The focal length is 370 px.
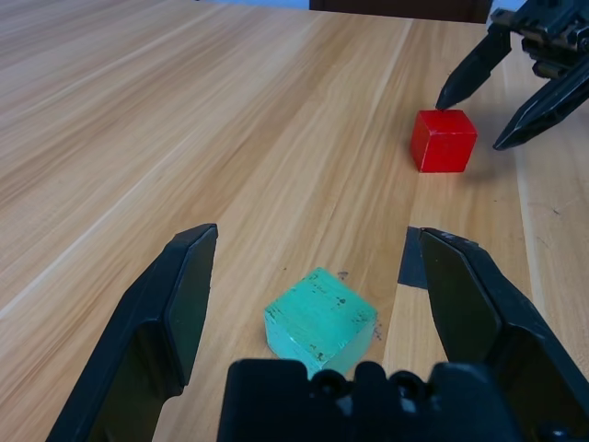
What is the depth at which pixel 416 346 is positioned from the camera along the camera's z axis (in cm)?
20.1

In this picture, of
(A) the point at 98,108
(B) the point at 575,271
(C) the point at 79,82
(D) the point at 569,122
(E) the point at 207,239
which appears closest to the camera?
(E) the point at 207,239

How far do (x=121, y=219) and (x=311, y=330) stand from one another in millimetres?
190

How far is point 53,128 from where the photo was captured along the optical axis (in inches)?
15.47

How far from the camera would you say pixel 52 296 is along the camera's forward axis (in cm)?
23.0

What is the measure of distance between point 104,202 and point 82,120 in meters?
0.17

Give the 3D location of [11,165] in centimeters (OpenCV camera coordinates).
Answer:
(-26.7, -5.5, 34.1)

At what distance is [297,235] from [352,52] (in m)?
0.39

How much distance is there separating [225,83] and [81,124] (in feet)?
0.58

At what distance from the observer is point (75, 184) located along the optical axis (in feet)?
1.04

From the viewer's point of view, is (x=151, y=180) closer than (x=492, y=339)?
No

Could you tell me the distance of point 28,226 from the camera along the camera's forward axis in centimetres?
27.8

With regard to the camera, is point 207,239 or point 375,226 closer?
point 207,239

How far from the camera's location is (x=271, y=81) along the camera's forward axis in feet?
1.54

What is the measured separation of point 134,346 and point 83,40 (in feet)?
2.35

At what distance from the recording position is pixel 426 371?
0.623 ft

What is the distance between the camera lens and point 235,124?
1.275 feet

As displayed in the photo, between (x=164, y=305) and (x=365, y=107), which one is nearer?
(x=164, y=305)

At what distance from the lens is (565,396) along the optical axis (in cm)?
6.6

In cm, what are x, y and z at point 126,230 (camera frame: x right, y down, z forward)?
(-12.7, 0.6, 27.3)

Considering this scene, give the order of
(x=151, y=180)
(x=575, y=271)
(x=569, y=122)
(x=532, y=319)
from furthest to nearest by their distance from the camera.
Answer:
(x=569, y=122), (x=151, y=180), (x=575, y=271), (x=532, y=319)

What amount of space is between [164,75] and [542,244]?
1.575 feet

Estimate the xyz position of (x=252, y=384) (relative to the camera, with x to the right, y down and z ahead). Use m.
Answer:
(-0.007, 0.027, 0.061)
